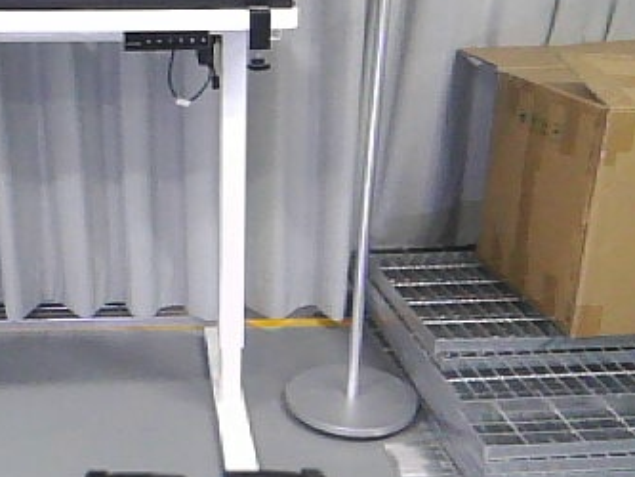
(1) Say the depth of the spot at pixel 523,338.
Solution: 1.879 m from the camera.
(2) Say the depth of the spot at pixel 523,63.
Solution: 2.163 m from the camera.
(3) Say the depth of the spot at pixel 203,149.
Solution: 2.181 m from the camera.
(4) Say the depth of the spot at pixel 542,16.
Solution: 2.373 m from the camera.
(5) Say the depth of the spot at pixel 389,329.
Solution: 2.170 m from the camera.
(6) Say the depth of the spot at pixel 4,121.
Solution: 2.075 m from the camera.
